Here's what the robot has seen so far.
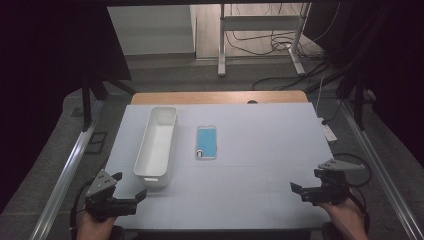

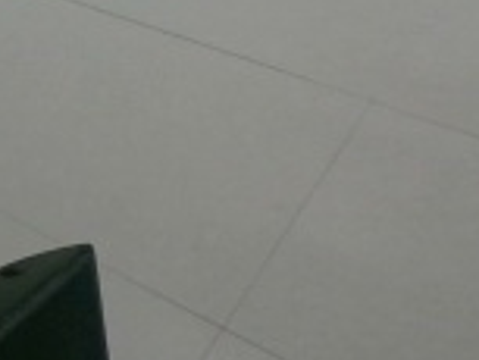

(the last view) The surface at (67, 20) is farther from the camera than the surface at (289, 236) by 9.0 centimetres.
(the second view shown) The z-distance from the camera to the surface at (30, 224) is 25.2 centimetres.
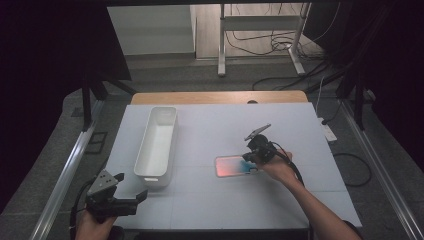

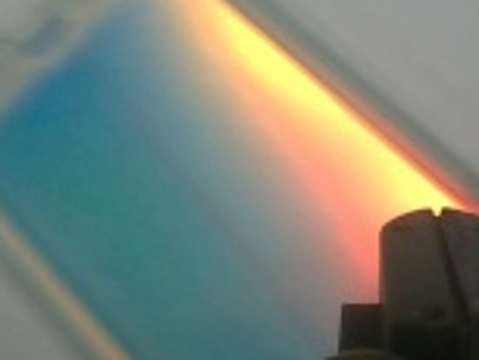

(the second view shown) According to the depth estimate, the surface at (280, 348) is 19.7 centimetres from the camera.
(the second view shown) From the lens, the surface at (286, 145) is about 23.6 centimetres away.
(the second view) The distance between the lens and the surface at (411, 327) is 18.7 centimetres.
